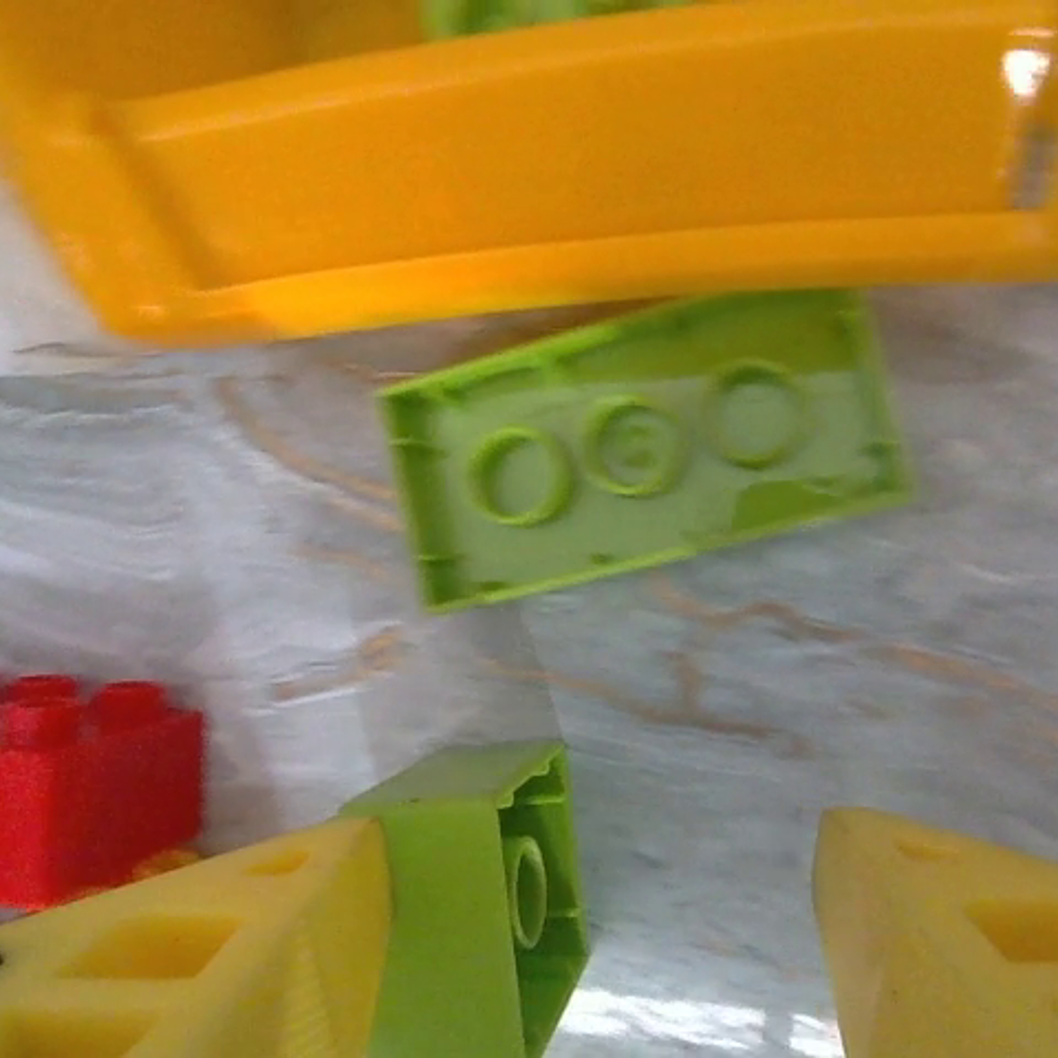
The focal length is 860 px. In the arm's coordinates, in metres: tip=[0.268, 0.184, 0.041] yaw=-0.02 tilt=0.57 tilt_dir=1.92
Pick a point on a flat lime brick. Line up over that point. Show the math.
Flat lime brick: at (646, 452)
Going straight down, the gripper lands at: (648, 797)
Offset right in the image ≈ 0.003 m
Offset up in the image ≈ 0.046 m
Image right, in the arm's axes = (cos(yaw), sin(yaw)) = (cos(-0.02), sin(-0.02)) = (1.000, -0.020)
Image up, in the arm's axes = (-sin(yaw), cos(yaw)) = (0.020, 1.000)
Move = offset right × image right + offset up × image up = 0.003 × (1.000, -0.020) + 0.046 × (0.020, 1.000) = (0.004, 0.046) m
Target = tip + move = (0.268, 0.184) + (0.004, 0.046) = (0.272, 0.230) m
Length of the move = √(0.004² + 0.046²) = 0.046 m
Already lined up (within 0.02 m)? 0.046 ≥ 0.02, so no
